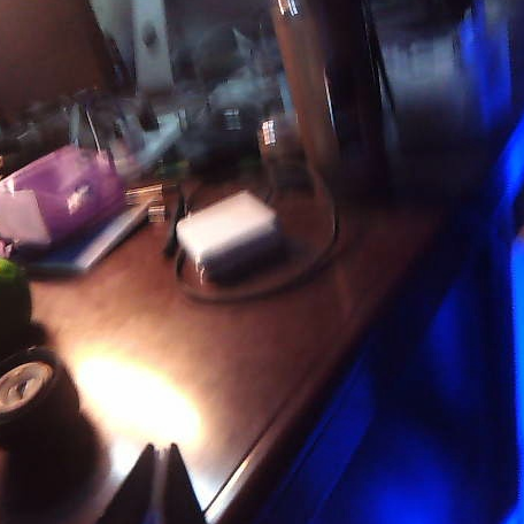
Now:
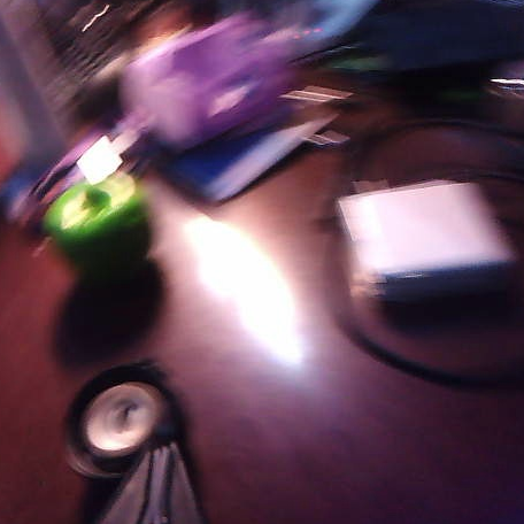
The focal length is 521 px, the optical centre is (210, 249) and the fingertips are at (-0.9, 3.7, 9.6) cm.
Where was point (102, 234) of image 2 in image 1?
out of view
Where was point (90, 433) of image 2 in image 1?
out of view
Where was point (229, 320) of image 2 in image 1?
[103, 329]
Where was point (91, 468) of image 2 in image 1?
out of view
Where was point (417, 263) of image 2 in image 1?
[221, 242]
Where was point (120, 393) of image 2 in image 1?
[15, 373]
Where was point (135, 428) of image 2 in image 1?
[31, 389]
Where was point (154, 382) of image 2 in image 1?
[41, 358]
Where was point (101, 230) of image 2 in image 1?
out of view
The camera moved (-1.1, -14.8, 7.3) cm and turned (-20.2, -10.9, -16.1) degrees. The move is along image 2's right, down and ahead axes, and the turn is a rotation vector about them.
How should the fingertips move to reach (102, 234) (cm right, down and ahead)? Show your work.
Match in image 1: out of view, so can't triangulate
Depth by eye ≈ 35.3 cm
Right of the camera = (x - centre x) · depth / focal length = (102 - 210) · 35.3 / 521 = -7.3 cm
Down from the camera = (y - centre y) · depth / focal length = (234 - 249) · 35.3 / 521 = -1.0 cm
From the fingertips = (right, down, depth) - fingertips = (-7.3, -1.0, 35.3) - (-0.9, 3.7, 9.6) = (-6.4, -4.7, 25.7) cm
Would the fingertips close on that exact spot? no
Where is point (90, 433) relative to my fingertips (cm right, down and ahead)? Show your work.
Match in image 1: out of view, so can't triangulate
Depth by eye ≈ 26.9 cm
Right of the camera = (x - centre x) · depth / focal length = (90 - 210) · 26.9 / 521 = -6.2 cm
Down from the camera = (y - centre y) · depth / focal length = (433 - 249) · 26.9 / 521 = 9.5 cm
From the fingertips = (right, down, depth) - fingertips = (-6.2, 9.5, 26.9) - (-0.9, 3.7, 9.6) = (-5.3, 5.8, 17.3) cm
Would the fingertips close on that exact spot? no
